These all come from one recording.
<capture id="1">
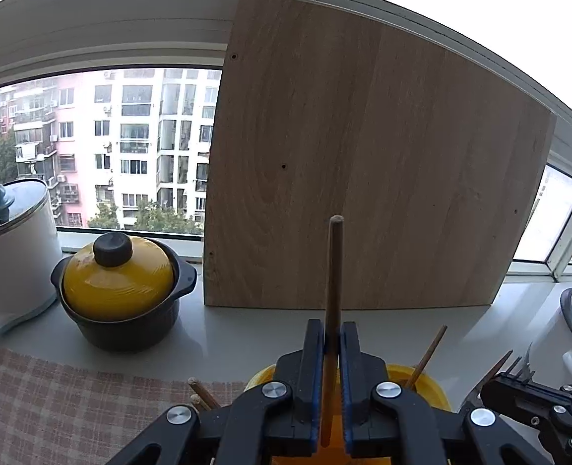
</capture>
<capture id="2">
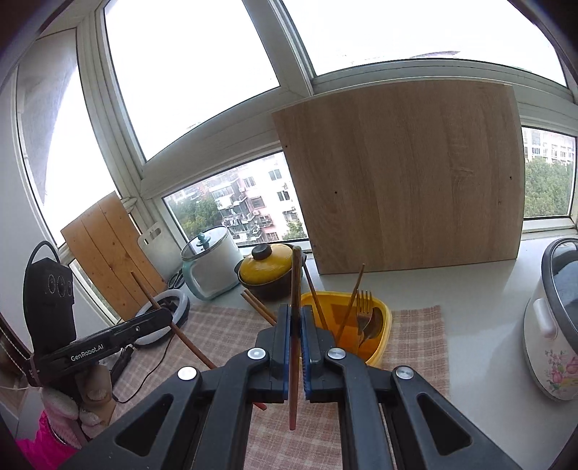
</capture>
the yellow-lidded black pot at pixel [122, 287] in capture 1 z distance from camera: 29.7 cm.
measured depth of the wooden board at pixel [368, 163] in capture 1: 37.0 cm.
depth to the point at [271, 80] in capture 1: 31.7 cm.
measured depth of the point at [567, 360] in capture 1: 23.5 cm.
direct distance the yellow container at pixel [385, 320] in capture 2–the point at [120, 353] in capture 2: 76.4 cm.
